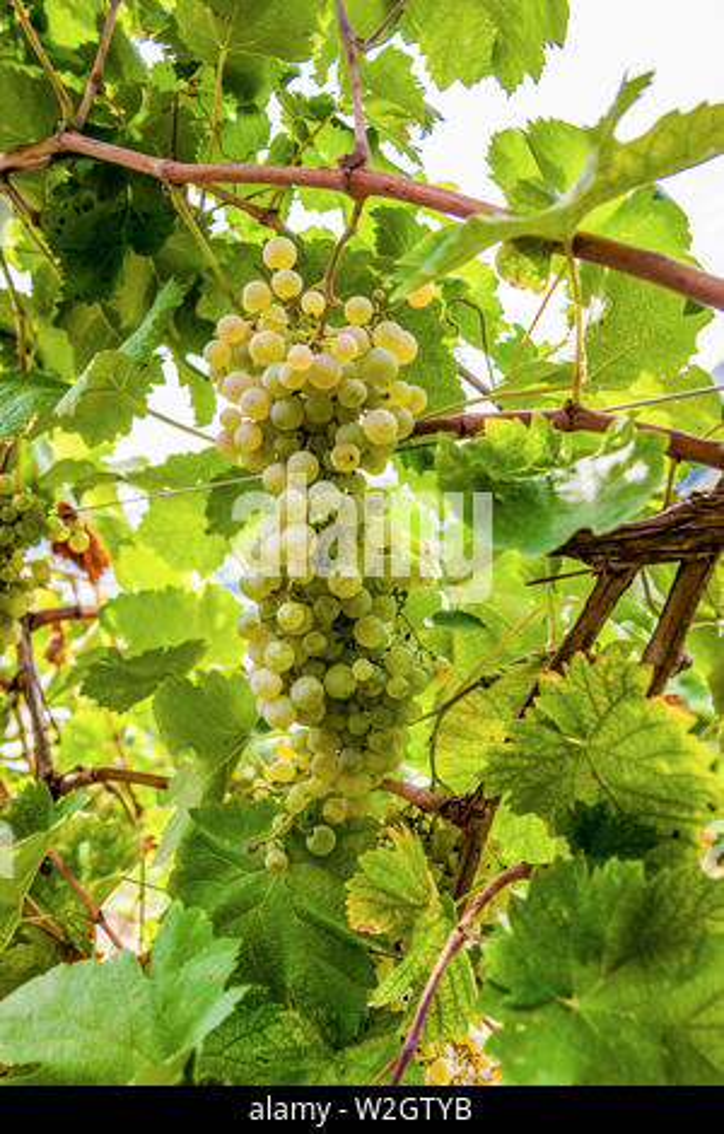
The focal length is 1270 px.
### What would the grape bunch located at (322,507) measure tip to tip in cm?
It comes to about 24.9 cm.

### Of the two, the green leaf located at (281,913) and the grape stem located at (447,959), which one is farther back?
The green leaf, I'd say.

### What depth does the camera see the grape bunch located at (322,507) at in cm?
Somewhere near 50.0 cm.

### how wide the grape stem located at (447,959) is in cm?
I'd say 0.5 cm.

